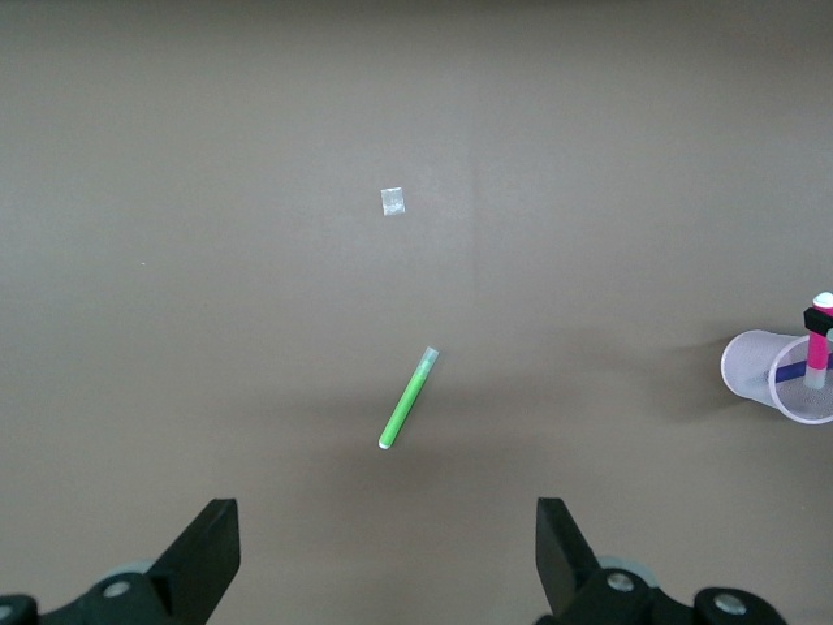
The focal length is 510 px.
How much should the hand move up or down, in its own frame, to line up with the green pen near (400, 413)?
8.4 cm down.
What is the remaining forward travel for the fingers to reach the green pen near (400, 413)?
Around 41.4 cm.
